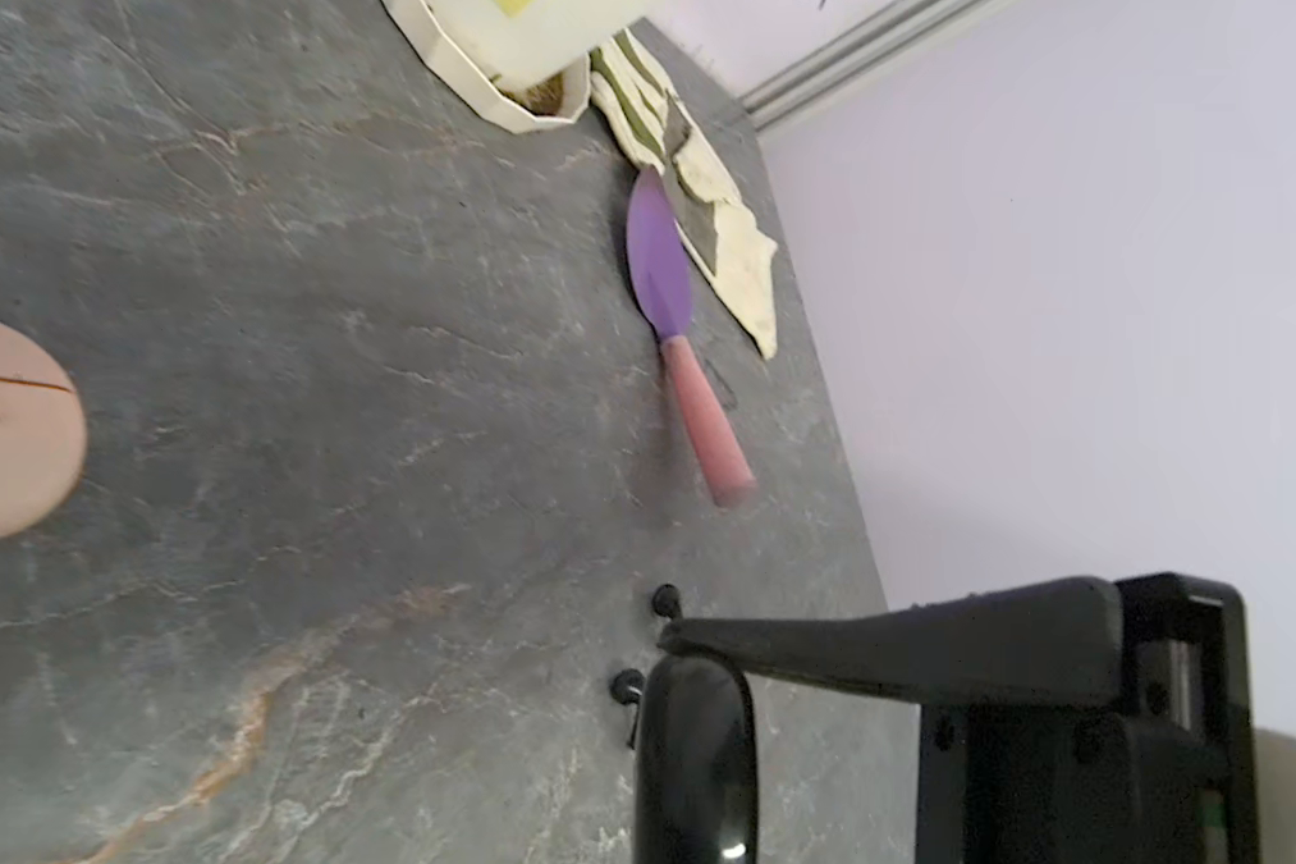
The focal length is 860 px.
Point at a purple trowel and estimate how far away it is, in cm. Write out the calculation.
Position in the image: (660, 268)
Opposite edges: (634, 191), (730, 504)
Size in the image = √((730 - 634)² + (504 - 191)²) = 327 px
Physical size ≈ 19.0 cm
Distance from the camera = focal length · physical size / size in the image = 860 · 19.0 / 327 = 50.0 cm
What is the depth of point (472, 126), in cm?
42.7
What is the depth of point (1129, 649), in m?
0.16
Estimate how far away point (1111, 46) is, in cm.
73.1
